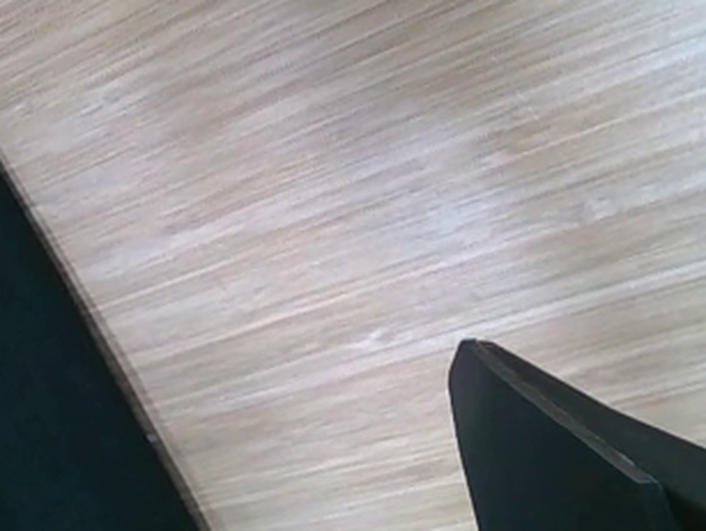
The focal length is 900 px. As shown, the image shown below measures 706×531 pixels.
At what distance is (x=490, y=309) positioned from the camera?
0.24 meters

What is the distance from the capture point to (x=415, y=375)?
254 millimetres

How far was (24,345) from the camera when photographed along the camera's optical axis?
26.0cm

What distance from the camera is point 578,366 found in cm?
24.6

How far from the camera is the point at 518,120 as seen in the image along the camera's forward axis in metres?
0.22

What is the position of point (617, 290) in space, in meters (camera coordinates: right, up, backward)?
(0.064, -0.006, -0.235)

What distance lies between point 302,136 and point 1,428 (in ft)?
0.46

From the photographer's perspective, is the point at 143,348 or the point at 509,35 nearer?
the point at 509,35

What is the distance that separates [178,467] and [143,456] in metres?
0.01

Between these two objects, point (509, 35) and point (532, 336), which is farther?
point (532, 336)

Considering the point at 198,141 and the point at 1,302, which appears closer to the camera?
the point at 198,141

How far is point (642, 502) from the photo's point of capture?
0.295 feet

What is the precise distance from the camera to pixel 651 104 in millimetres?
213

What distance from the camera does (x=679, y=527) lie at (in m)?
0.08

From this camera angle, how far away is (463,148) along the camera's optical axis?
0.22 m

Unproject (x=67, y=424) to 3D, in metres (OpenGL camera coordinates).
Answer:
(-0.088, -0.050, -0.271)

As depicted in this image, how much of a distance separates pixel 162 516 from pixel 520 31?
7.11 inches

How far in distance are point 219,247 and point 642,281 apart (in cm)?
10.6

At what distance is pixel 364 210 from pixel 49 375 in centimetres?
11.0

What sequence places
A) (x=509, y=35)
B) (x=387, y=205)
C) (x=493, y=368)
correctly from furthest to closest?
1. (x=387, y=205)
2. (x=509, y=35)
3. (x=493, y=368)

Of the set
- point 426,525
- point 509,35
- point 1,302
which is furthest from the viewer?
point 426,525

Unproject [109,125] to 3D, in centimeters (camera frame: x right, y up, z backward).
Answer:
(-6.4, 3.7, -22.9)
